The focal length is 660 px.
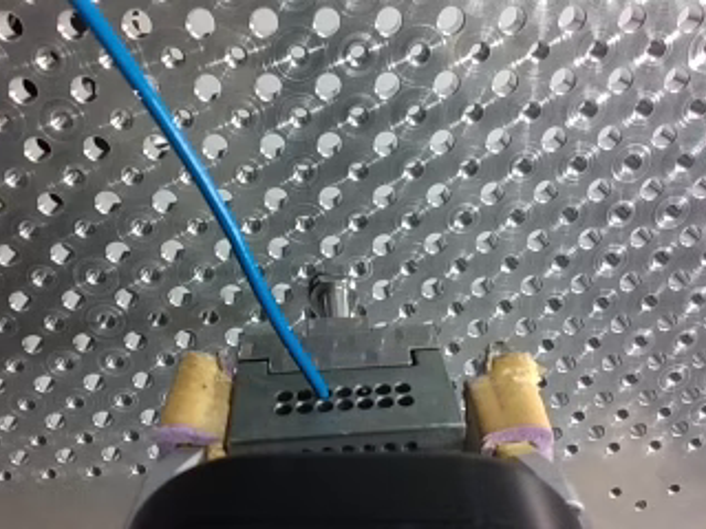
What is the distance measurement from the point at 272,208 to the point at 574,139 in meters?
0.11

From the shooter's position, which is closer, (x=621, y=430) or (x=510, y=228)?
(x=510, y=228)

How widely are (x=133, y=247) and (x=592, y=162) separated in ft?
0.56

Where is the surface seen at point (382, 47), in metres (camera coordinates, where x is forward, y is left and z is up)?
(0.220, -0.010, 0.071)

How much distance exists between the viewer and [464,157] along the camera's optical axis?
0.784 ft

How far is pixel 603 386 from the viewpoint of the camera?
29.3 cm

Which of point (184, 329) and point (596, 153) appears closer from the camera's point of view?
point (596, 153)

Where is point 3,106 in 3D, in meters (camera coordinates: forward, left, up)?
(0.221, 0.115, 0.052)

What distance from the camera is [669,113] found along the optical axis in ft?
0.78

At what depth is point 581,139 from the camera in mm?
239

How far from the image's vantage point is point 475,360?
0.28 meters

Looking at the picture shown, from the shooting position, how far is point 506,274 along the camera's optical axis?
0.26 m

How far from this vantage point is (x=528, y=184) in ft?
0.81

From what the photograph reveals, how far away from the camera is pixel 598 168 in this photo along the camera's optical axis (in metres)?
0.24

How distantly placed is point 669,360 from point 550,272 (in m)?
0.07

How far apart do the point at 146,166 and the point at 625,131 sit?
0.555 feet

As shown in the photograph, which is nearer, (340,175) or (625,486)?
(340,175)
